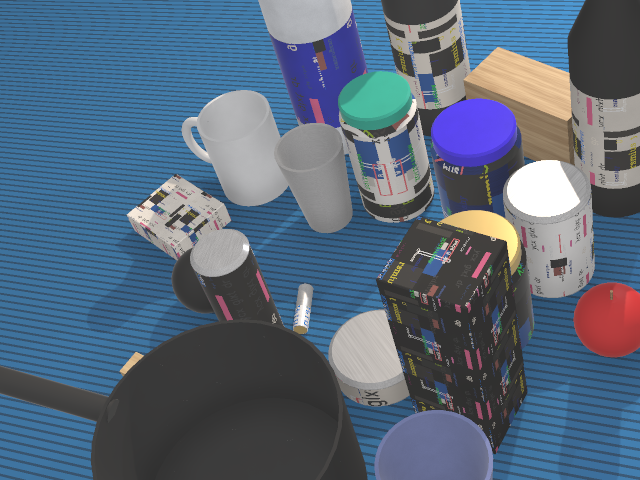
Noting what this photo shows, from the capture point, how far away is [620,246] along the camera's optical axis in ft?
3.146

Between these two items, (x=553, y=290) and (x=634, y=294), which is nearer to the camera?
(x=634, y=294)

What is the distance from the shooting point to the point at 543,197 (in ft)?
2.862

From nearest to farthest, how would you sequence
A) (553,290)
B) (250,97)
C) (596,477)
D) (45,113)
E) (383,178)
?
(596,477) → (553,290) → (383,178) → (250,97) → (45,113)

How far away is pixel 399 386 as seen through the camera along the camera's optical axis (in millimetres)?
883

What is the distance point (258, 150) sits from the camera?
3.450 ft

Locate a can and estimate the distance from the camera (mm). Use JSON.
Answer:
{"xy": [233, 277], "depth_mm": 876}

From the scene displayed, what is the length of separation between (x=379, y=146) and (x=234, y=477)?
0.325 m

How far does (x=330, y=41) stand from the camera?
1.016m

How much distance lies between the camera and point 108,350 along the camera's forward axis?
1016 millimetres

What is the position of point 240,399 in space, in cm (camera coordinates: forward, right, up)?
(93.2, -7.2, -14.4)

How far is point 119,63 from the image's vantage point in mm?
1330

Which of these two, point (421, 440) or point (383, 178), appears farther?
point (383, 178)

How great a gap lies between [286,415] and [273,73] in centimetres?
48.6

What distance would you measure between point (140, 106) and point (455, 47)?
16.63 inches

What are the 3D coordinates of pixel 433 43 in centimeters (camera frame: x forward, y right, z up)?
(101.6, 11.2, 19.3)

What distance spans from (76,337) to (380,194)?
336 millimetres

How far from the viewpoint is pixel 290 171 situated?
0.979 m
